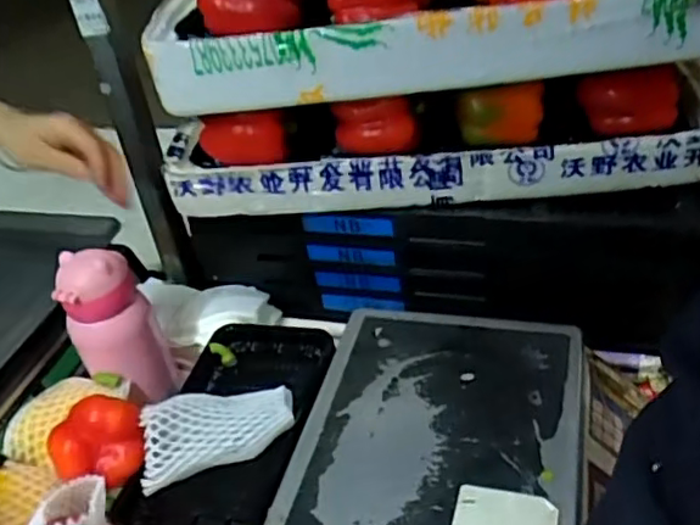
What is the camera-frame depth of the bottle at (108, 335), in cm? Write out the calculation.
Edge pixels: (84, 250), (149, 402)
Real span parallel to the image plane ~ 16.6 cm
Apparent span = sqrt((149 - 84)**2 + (402 - 250)**2) = 165 px
Focal length ~ 710 px
Distance = focal length * real span / apparent span = 710 * 16.6 / 165 = 71.4 cm
